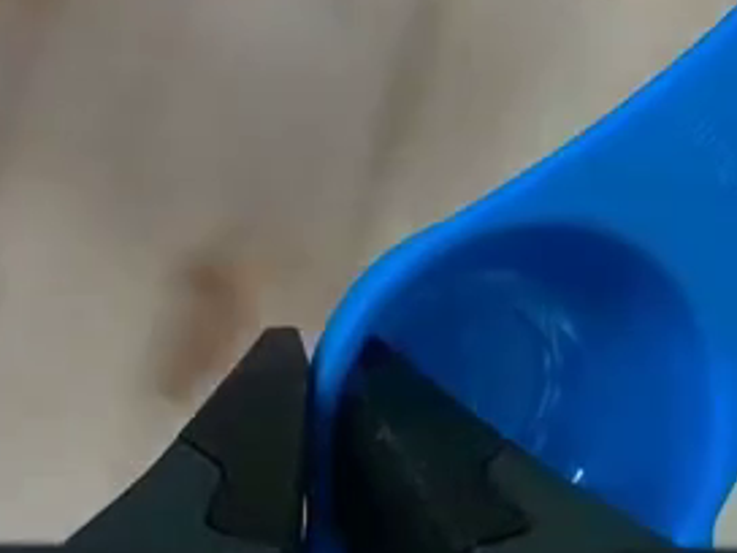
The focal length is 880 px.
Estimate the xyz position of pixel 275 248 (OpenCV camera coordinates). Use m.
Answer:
(-0.021, -0.006, 0.191)

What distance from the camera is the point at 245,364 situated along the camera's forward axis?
9.4 centimetres

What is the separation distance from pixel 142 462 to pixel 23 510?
27mm

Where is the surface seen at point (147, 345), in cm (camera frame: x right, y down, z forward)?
(-4.8, 1.5, 18.5)

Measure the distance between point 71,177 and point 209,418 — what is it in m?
0.114

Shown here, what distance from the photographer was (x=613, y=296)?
115mm

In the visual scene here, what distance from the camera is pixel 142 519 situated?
6.1cm

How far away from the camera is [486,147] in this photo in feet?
0.667

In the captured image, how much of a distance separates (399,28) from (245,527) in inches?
6.00

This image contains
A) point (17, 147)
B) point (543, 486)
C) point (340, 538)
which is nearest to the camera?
point (543, 486)

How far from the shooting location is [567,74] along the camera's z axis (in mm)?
207

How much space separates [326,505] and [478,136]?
126mm

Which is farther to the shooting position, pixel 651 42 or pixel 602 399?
pixel 651 42

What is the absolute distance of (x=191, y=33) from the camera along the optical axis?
0.595 ft

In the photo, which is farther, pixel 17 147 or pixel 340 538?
pixel 17 147

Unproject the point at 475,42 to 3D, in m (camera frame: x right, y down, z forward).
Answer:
(0.024, -0.053, 0.200)

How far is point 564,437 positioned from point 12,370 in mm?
116

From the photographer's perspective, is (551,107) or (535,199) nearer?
(535,199)

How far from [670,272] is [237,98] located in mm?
105

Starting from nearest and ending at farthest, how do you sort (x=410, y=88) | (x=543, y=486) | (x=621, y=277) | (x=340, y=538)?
1. (x=543, y=486)
2. (x=340, y=538)
3. (x=621, y=277)
4. (x=410, y=88)

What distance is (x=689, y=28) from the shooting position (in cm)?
21.5

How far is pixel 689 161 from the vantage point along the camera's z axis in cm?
11.2

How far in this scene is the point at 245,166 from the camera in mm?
188
